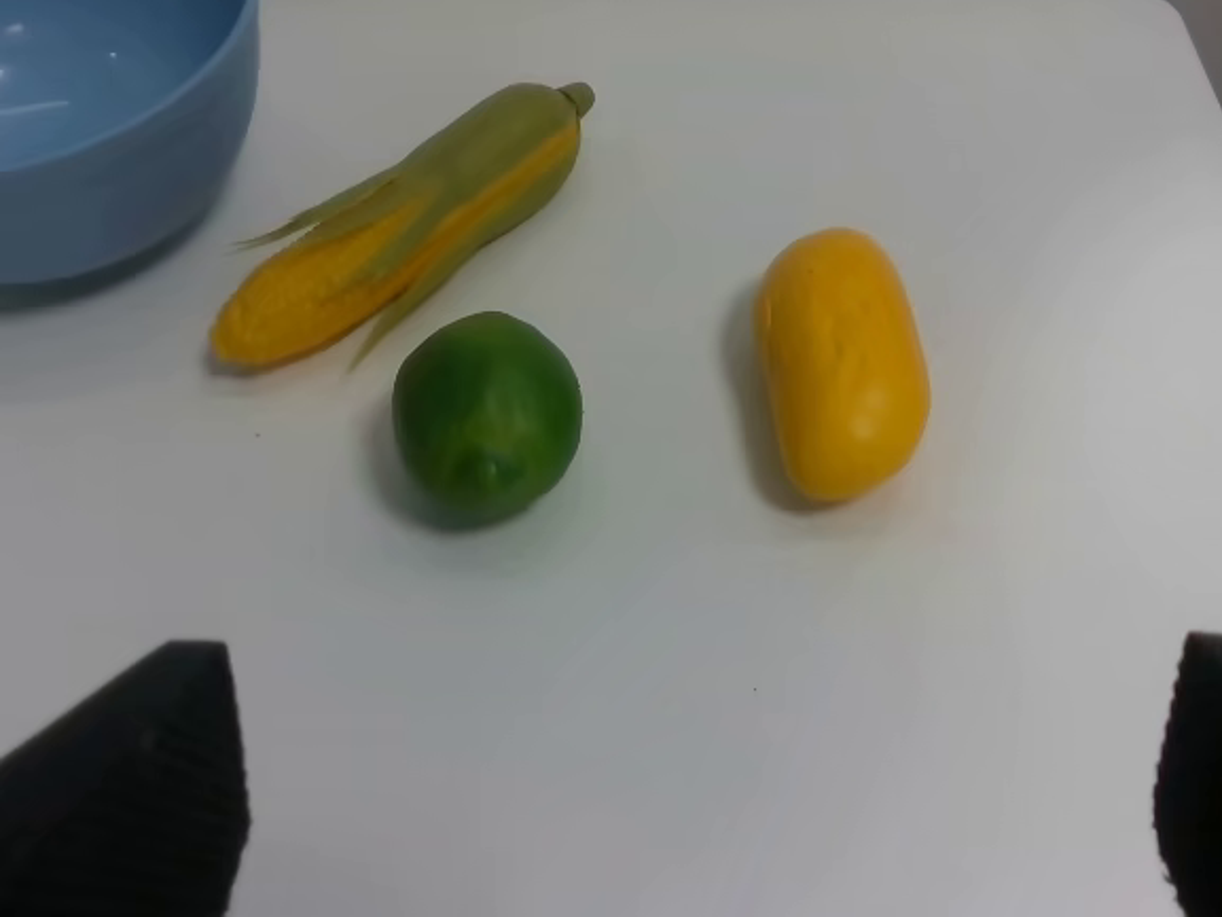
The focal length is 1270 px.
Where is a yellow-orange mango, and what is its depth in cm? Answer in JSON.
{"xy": [843, 365], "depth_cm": 44.1}
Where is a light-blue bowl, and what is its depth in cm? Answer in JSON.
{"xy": [98, 90], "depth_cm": 57.0}
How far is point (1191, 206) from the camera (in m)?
0.556
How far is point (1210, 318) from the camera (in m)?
0.515
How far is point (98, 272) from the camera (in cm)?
53.5
